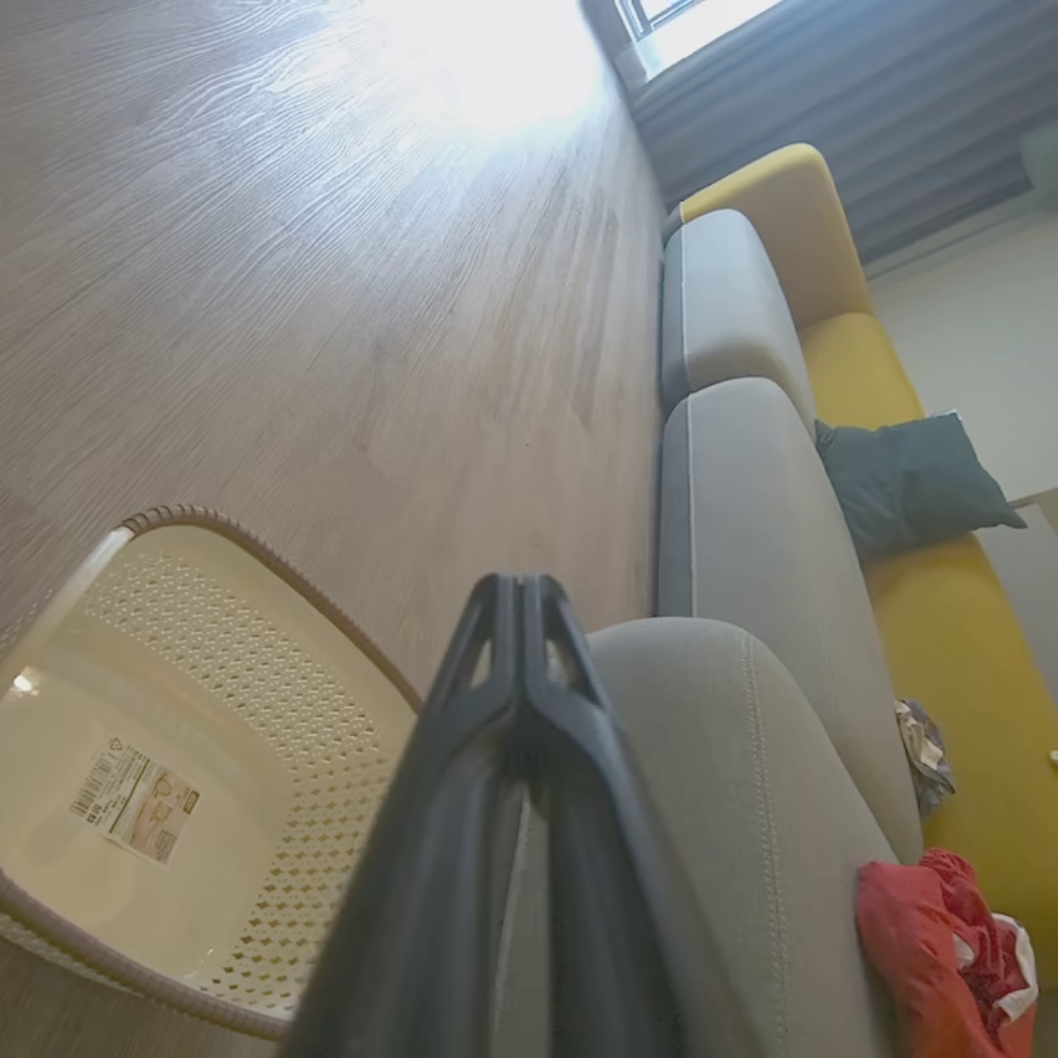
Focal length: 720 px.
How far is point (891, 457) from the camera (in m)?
1.913
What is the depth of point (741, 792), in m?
0.596
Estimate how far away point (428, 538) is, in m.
0.875
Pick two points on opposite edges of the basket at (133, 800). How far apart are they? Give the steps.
True span ≈ 23.4 cm
Endpoints: (65, 966), (245, 531)
Apparent span = √((245 - 65)² + (966 - 531)²) = 471 px
